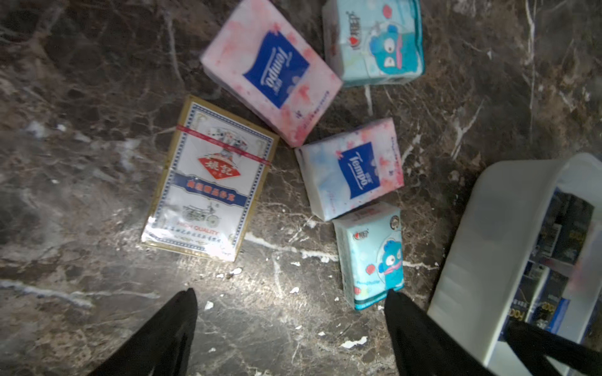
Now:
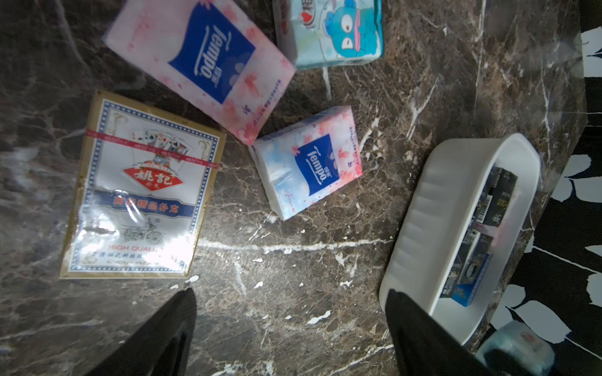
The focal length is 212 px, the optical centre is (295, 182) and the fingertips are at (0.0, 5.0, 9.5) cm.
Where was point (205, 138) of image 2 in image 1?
[262, 138]
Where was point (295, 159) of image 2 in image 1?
[338, 162]
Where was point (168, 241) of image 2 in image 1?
[223, 225]
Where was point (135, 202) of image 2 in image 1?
[203, 187]
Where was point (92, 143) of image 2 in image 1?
[179, 135]
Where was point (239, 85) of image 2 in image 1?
[294, 93]
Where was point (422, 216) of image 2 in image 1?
[473, 242]
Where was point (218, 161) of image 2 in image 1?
[270, 160]
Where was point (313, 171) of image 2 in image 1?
[354, 175]
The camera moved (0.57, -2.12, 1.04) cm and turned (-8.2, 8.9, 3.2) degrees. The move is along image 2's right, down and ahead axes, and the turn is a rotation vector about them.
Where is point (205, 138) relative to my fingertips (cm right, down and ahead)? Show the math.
In image 1: (262, 138)
Lens distortion: small
With the camera's turn undone = (262, 138) rotated by (8.2, -8.9, -3.2) degrees = (221, 106)
Disparity in y = 106 - 138 = -32 px
Pixels from centre = 106 - 182 = -76 px
Depth = (focal length * move down - pixels from centre * move ahead) / disparity = (212 * (-2.12) - (-76) * 1.04) / (-32) = (-449.44 - (-79.04)) / (-32) = -370.4 / (-32) = 11.6 cm
Right of the camera = (x - centre x) * depth / focal length = (205 - 295) * 11.6 / 212 = -4.9 cm
Down from the camera = (y - centre y) * depth / focal length = (138 - 182) * 11.6 / 212 = -2.4 cm
Offset = (right, down, depth) - fingertips = (-4.9, -2.4, 11.6) - (0.0, 5.0, 9.5) = (-4.9, -7.4, 2.1) cm
Between the fingers? no
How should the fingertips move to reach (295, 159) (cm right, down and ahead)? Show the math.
In image 1: (338, 162)
Lens distortion: small
With the camera's turn undone = (338, 162) rotated by (8.2, -8.9, -3.2) degrees = (303, 130)
Disparity in y = 130 - 159 = -29 px
Pixels from centre = 130 - 182 = -52 px
Depth = (focal length * move down - pixels from centre * move ahead) / disparity = (212 * (-2.12) - (-52) * 1.04) / (-29) = (-449.44 - (-54.08)) / (-29) = -395.36 / (-29) = 13.6 cm
Right of the camera = (x - centre x) * depth / focal length = (295 - 295) * 13.6 / 212 = 0.0 cm
Down from the camera = (y - centre y) * depth / focal length = (159 - 182) * 13.6 / 212 = -1.5 cm
Offset = (right, down, depth) - fingertips = (0.0, -1.5, 13.6) - (0.0, 5.0, 9.5) = (0.0, -6.5, 4.1) cm
Between the fingers? no
